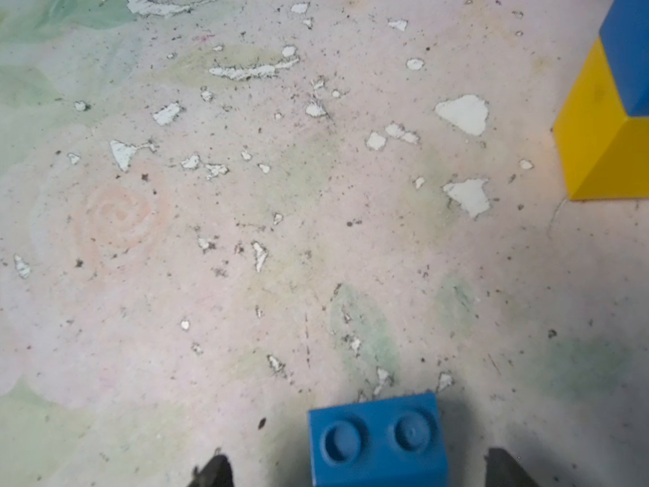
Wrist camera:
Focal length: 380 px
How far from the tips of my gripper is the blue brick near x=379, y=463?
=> Distance is 0.011 m.
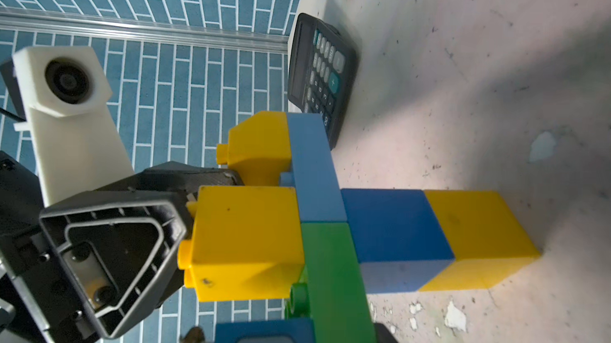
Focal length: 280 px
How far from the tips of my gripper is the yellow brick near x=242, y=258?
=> Distance is 0.028 m.
